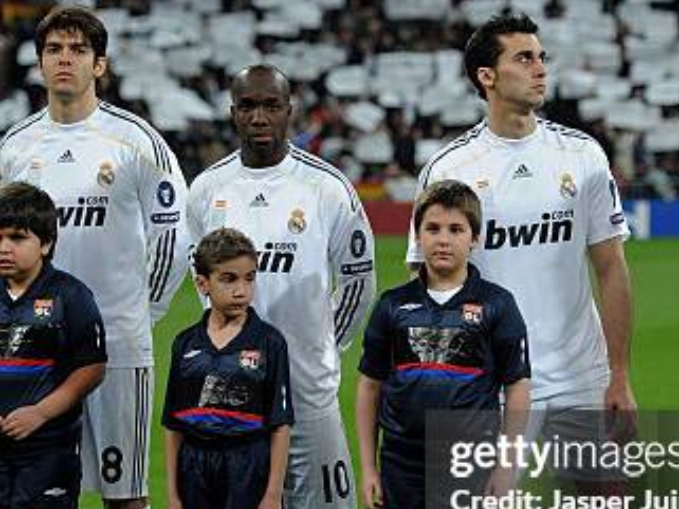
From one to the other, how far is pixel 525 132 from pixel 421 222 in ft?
3.47

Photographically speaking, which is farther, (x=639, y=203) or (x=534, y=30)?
(x=639, y=203)

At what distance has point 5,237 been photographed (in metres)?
14.7

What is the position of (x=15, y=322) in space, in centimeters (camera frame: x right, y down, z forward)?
(-110, 23, 1477)

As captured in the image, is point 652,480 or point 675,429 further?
point 675,429

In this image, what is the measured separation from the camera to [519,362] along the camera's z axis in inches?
564

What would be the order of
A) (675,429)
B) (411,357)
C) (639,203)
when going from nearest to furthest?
1. (411,357)
2. (675,429)
3. (639,203)

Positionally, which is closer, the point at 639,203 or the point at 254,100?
the point at 254,100

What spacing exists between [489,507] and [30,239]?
1.86 m

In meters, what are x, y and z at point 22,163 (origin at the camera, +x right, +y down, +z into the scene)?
(-1.17, -0.34, 16.03)

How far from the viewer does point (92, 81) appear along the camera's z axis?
16.0 metres

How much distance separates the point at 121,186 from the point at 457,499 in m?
2.38

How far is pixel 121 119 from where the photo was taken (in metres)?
16.3

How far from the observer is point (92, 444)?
622 inches

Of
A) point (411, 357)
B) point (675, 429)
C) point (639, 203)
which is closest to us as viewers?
point (411, 357)

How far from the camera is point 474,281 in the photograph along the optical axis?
47.5ft

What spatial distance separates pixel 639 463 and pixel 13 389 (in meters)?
2.31

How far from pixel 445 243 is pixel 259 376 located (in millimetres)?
788

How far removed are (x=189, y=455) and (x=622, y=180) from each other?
4813cm

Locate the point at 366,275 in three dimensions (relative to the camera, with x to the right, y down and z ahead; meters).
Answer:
(0.10, 0.08, 15.65)

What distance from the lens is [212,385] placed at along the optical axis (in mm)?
14453

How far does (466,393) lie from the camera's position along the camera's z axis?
14.3m

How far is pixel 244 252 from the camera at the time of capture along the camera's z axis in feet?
47.3
